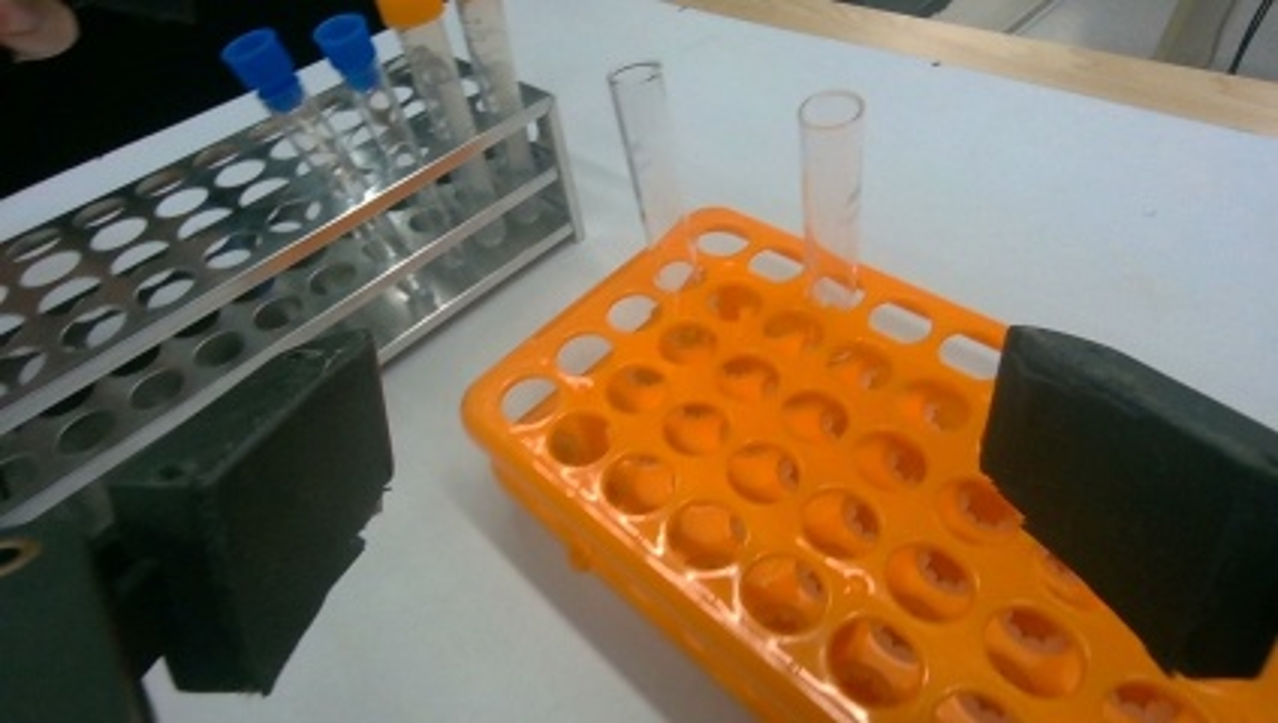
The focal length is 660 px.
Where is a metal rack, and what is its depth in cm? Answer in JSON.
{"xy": [179, 278], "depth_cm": 21.8}
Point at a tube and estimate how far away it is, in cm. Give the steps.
Position in the image: (833, 112)
Endpoints: (803, 198), (860, 198)
Apparent size = 860 - 803 = 57 px
Actual size ≈ 1.4 cm
Distance from the camera = focal length * actual size / apparent size = 660 * 1.4 / 57 = 16.2 cm
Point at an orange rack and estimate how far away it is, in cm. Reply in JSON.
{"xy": [730, 429], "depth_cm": 17.6}
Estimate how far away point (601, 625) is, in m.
0.193
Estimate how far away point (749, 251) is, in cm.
22.3
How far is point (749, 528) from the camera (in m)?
0.156
